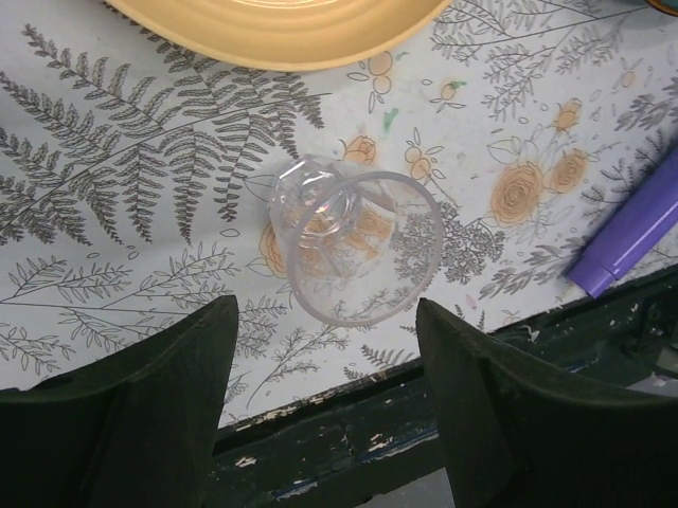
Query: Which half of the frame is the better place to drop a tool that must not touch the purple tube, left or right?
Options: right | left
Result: left
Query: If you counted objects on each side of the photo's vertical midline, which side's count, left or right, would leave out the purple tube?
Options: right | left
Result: left
